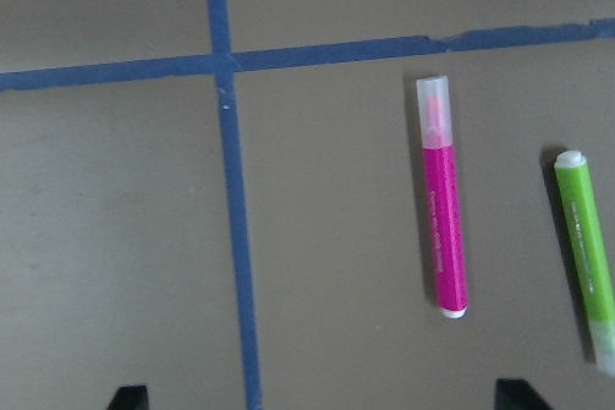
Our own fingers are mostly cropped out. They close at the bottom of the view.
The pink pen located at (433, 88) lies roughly 7.2 inches from the fingertips.
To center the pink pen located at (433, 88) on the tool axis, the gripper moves 2.7 inches right and 3.7 inches up.
